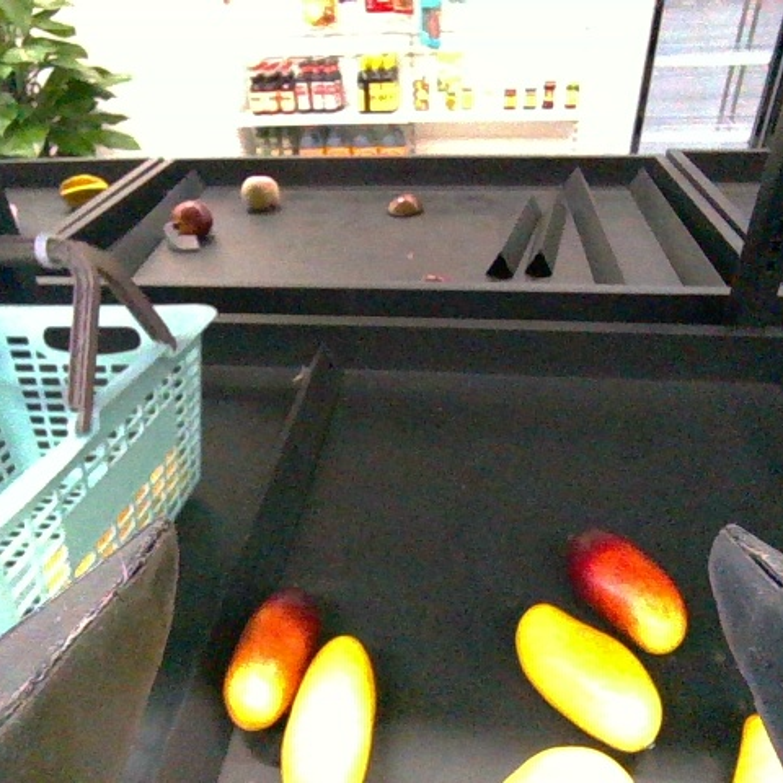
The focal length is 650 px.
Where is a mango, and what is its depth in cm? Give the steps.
Pixel: (579, 667)
Opposite edges: (561, 712), (618, 640)
Apparent size = sqrt((618 - 561)^2 + (712 - 640)^2) = 92 px
Physical size: about 6.7 cm
Distance = focal length * physical size / apparent size = 650 * 6.7 / 92 = 47.3 cm
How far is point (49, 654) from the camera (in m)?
0.07
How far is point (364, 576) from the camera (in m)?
0.60
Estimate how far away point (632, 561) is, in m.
0.53
